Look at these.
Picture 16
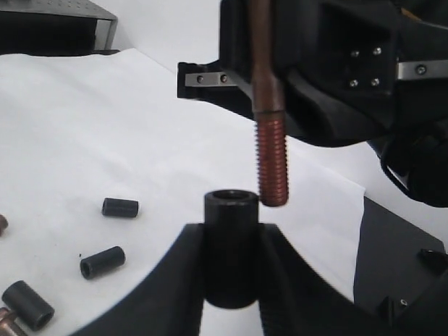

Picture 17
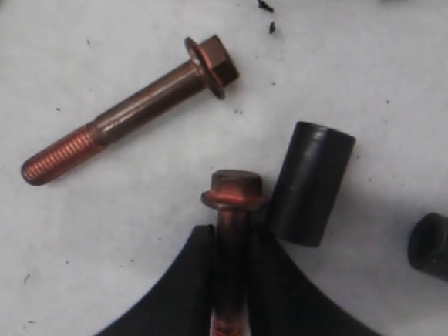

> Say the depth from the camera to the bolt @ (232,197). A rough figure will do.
0.10m
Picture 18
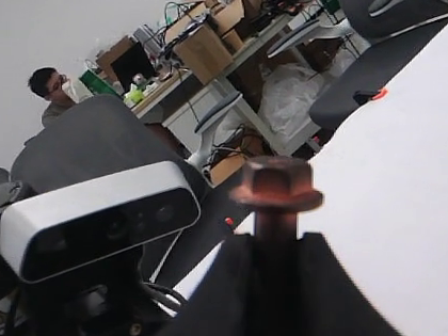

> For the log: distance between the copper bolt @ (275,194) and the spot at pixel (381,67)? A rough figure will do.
1.69m
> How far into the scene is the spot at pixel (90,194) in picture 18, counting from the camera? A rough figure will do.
0.21m
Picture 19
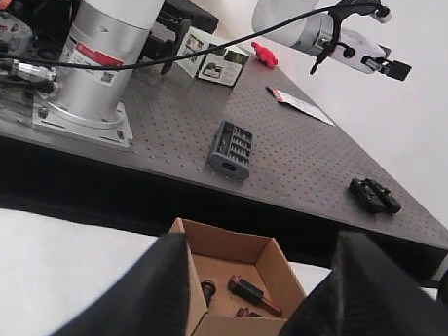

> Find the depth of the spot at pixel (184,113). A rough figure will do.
0.90m
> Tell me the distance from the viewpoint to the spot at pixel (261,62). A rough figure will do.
1.72m
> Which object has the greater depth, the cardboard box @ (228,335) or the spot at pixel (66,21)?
the spot at pixel (66,21)
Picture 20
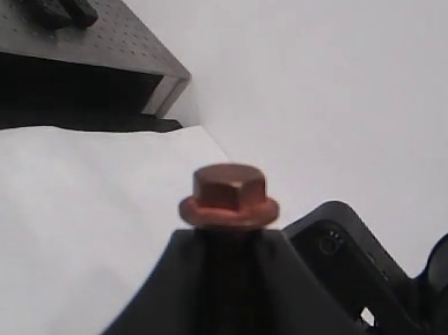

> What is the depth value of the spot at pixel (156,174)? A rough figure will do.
0.68m
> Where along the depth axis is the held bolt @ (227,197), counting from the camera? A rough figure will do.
0.11m
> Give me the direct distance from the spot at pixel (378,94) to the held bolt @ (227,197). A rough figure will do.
0.64m
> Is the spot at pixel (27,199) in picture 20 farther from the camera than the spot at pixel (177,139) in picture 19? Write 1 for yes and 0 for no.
0
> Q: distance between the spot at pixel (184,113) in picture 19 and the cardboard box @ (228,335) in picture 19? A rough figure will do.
0.49m
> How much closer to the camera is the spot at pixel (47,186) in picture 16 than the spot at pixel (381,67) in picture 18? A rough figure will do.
1.31m
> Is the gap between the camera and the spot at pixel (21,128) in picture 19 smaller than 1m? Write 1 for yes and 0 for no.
1
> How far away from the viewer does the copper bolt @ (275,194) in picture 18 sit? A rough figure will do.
0.10m
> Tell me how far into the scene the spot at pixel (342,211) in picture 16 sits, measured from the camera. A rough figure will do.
0.58m
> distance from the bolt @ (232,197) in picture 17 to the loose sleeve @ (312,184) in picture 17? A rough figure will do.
0.02m
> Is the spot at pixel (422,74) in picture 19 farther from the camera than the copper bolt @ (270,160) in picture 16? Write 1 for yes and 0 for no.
1
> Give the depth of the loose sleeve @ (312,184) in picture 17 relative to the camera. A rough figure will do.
0.10m
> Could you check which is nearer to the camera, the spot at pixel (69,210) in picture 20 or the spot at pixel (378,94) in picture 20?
the spot at pixel (69,210) in picture 20
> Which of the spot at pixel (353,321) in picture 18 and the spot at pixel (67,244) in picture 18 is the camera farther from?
the spot at pixel (67,244) in picture 18
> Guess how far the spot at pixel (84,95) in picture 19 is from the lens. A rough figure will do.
0.65m
